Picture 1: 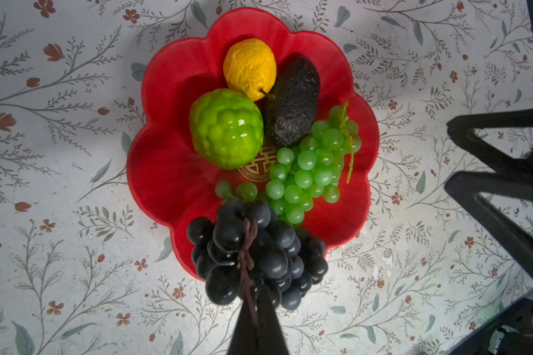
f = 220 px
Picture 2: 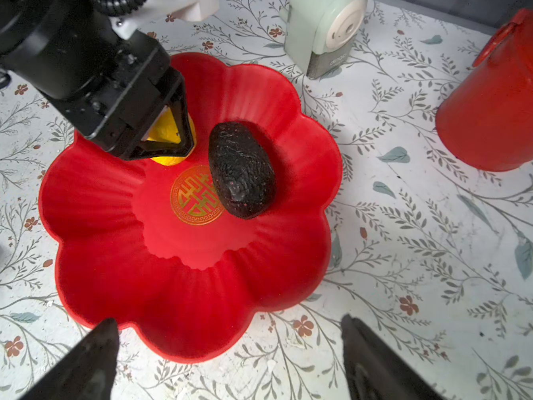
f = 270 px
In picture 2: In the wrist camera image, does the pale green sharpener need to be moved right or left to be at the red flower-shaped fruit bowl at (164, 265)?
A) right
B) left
B
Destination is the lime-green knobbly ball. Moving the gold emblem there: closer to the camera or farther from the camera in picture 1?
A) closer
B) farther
A
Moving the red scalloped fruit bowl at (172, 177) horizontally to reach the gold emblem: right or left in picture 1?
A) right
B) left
A
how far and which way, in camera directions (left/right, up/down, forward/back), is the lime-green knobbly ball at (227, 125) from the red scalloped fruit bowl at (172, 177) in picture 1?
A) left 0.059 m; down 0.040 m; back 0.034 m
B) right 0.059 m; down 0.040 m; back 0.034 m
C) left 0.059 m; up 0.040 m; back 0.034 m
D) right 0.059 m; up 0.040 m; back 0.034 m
D
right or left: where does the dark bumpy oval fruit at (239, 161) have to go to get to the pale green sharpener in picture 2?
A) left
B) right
B
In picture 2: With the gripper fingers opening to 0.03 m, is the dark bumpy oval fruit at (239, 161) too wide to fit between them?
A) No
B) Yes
B
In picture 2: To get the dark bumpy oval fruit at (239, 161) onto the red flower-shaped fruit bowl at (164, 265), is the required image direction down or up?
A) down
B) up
A
